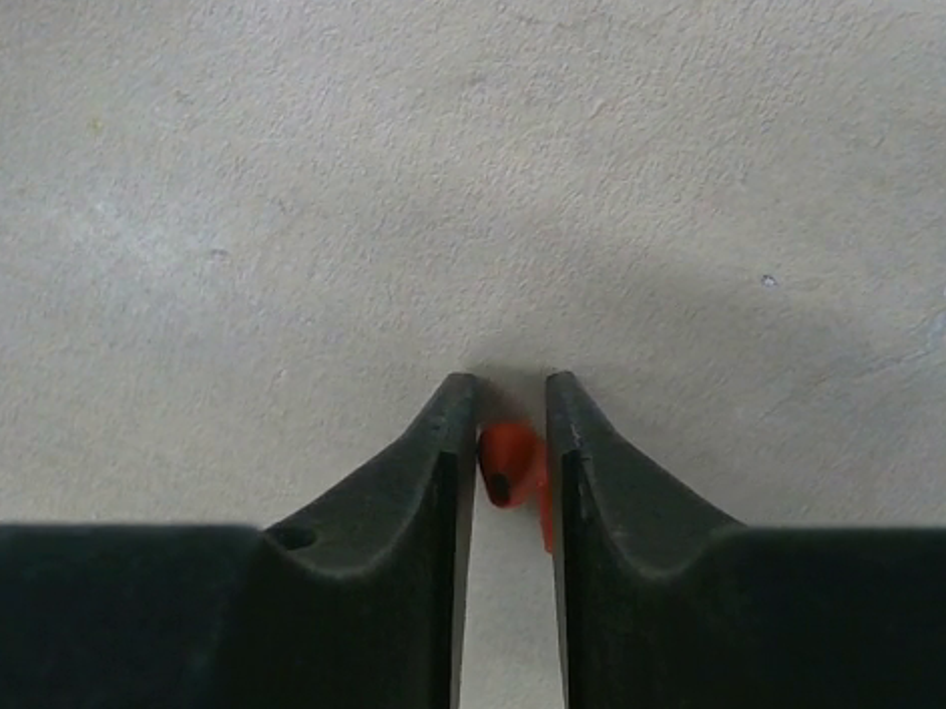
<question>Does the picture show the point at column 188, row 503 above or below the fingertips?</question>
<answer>below</answer>
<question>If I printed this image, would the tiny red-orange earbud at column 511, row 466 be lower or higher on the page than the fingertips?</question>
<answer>lower</answer>
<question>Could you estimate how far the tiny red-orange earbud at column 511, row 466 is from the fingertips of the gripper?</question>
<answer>approximately 1.5 cm</answer>
